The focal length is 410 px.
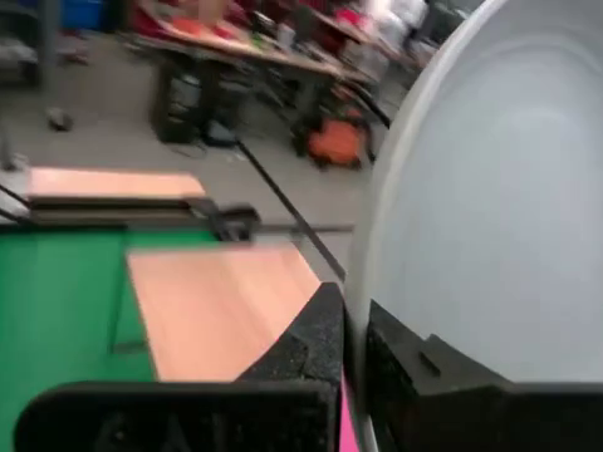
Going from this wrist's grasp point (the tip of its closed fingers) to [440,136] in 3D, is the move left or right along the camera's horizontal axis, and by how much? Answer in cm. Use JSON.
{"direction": "right", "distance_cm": 3.0}

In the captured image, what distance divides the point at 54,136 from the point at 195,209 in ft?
6.347

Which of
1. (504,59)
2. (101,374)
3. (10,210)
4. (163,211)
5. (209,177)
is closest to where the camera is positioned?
(504,59)

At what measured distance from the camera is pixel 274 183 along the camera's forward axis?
2604mm

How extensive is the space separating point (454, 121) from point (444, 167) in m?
0.014

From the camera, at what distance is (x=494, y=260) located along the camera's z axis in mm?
140

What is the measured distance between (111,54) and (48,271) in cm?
361.3

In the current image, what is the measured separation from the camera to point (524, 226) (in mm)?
144

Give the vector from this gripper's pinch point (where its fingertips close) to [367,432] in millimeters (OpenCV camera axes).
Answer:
(3, 24, -26)

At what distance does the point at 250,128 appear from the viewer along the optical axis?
322.4 cm

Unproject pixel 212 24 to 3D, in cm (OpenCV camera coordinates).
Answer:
(-59.8, -136.1, 273.9)

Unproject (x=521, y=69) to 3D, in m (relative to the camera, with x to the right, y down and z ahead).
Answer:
(0.069, -0.049, 0.127)

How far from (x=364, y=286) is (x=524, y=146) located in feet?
0.298

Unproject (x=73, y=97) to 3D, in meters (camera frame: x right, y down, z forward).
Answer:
(-1.481, -0.836, 2.626)

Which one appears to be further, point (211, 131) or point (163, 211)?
point (211, 131)

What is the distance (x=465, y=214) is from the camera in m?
0.131

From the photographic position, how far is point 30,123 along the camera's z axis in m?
2.208

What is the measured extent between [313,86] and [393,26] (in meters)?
0.742

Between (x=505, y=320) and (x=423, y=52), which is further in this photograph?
(x=423, y=52)

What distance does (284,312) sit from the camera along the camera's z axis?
388mm

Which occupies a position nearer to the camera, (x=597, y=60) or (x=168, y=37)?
(x=597, y=60)

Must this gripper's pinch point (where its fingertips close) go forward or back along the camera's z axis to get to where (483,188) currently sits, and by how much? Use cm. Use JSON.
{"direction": "forward", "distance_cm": 2.3}

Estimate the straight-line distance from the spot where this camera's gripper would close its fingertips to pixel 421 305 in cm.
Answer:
3.3

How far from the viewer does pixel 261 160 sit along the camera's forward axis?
283.1 centimetres

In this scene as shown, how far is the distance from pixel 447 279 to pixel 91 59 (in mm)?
3812

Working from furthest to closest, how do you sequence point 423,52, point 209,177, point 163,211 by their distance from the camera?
1. point 423,52
2. point 209,177
3. point 163,211

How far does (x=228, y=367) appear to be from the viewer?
31.7 cm
